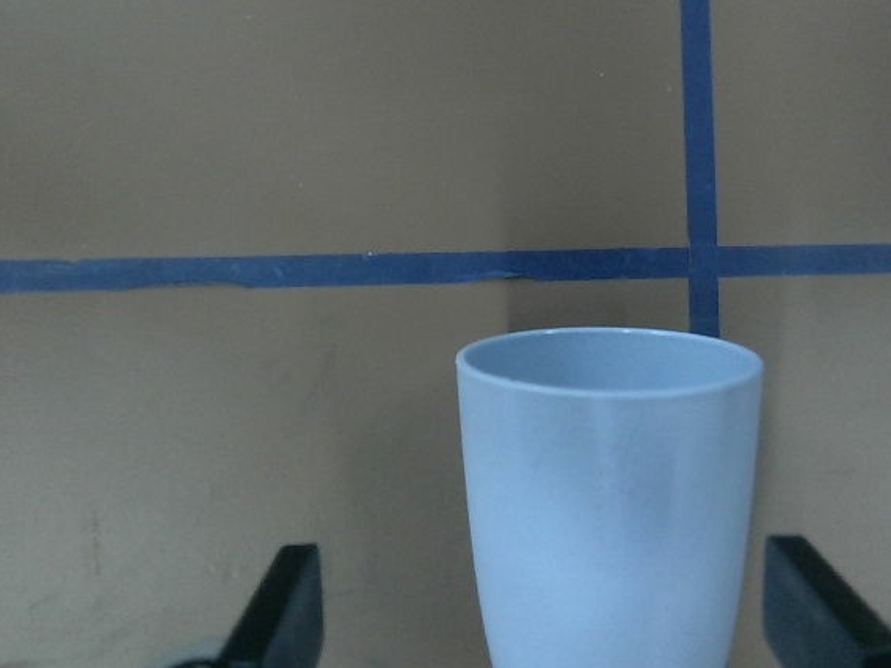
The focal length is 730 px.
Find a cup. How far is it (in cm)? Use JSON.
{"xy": [610, 439], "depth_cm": 15.8}
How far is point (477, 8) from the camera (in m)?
0.230
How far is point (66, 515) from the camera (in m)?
0.222
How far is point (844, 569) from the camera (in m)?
0.239
